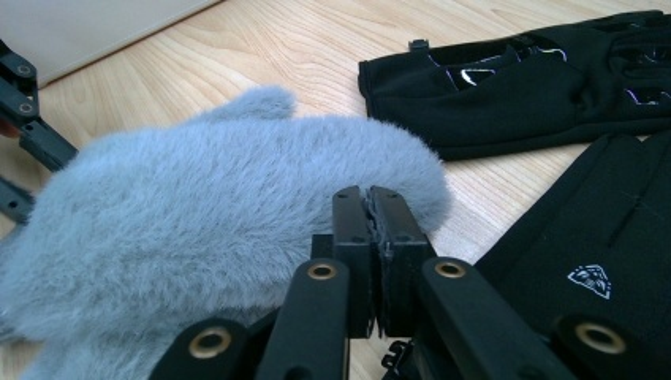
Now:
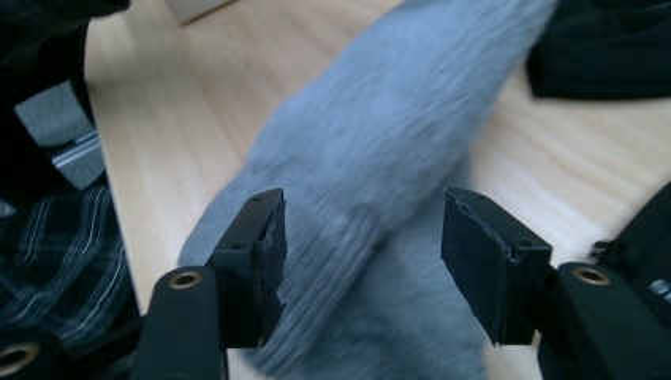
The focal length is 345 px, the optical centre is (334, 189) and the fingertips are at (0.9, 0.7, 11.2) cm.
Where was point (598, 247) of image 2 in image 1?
[394, 350]
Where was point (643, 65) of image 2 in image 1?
[464, 126]
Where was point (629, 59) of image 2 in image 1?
[451, 120]
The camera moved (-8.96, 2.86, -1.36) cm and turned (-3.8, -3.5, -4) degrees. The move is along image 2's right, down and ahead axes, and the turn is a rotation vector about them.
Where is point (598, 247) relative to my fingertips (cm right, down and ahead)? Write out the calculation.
In image 1: (394, 350)
Lens distortion: small
Corrected for the turn = (394, 350) rotated by (3.8, 3.5, 4) degrees = (403, 329)
Parallax in x = 403 - 598 = -195 px
Pixels from centre = 403 - 334 = 69 px
Depth = (focal length * move right - pixels from centre * move ahead) / parallax = (345 * (-8.96) - 69 * (-1.36)) / (-195) = (-3091.2 - (-93.84)) / (-195) = -2997.36 / (-195) = 15.4 cm
Right of the camera = (x - centre x) * depth / focal length = (598 - 334) * 15.4 / 345 = 11.8 cm
Down from the camera = (y - centre y) * depth / focal length = (247 - 189) * 15.4 / 345 = 2.6 cm
From the fingertips = (right, down, depth) - fingertips = (11.8, 2.6, 15.4) - (0.9, 0.7, 11.2) = (10.9, 1.9, 4.2) cm
Between the fingers? no
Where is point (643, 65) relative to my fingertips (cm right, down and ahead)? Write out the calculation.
In image 1: (464, 126)
Lens distortion: small
Corrected for the turn = (464, 126) rotated by (3.8, 3.5, 4) degrees = (496, 110)
Parallax in x = 496 - 643 = -147 px
Pixels from centre = 496 - 334 = 162 px
Depth = (focal length * move right - pixels from centre * move ahead) / parallax = (345 * (-8.96) - 162 * (-1.36)) / (-147) = (-3091.2 - (-220.32)) / (-147) = -2870.88 / (-147) = 19.5 cm
Right of the camera: about 17.6 cm
Down from the camera: about -7.1 cm
From the fingertips = (right, down, depth) - fingertips = (17.6, -7.1, 19.5) - (0.9, 0.7, 11.2) = (16.7, -7.8, 8.3) cm
Between the fingers? no
